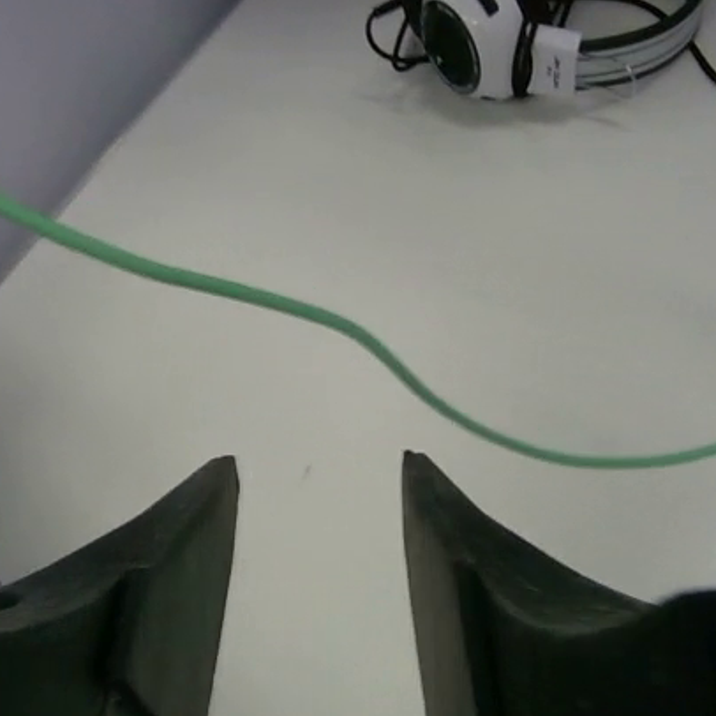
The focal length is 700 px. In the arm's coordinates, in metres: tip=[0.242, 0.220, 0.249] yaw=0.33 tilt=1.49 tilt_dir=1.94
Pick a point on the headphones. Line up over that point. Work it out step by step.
Headphones: pixel (487, 13)
Where the gripper would land: (537, 674)
Error right in the picture ≈ 0.049 m, ignoring height (the point only appears left of the landing spot because of the viewpoint)
Error up in the picture ≈ 0.366 m
Picture right, in the arm's axes = (cos(yaw), sin(yaw)) = (cos(0.33), sin(0.33)) = (0.946, 0.324)
Picture up, in the arm's axes = (-sin(yaw), cos(yaw)) = (-0.324, 0.946)
Move = error right × picture right + error up × picture up = 0.049 × (0.946, 0.324) + 0.366 × (-0.324, 0.946) = (-0.072, 0.362) m
Goal = tip + move = (0.242, 0.220) + (-0.072, 0.362) = (0.170, 0.582) m
Distance to move = √((-0.072)² + 0.362²) = 0.369 m
Lined up already (within 0.02 m)? 0.369 ≥ 0.02, so no
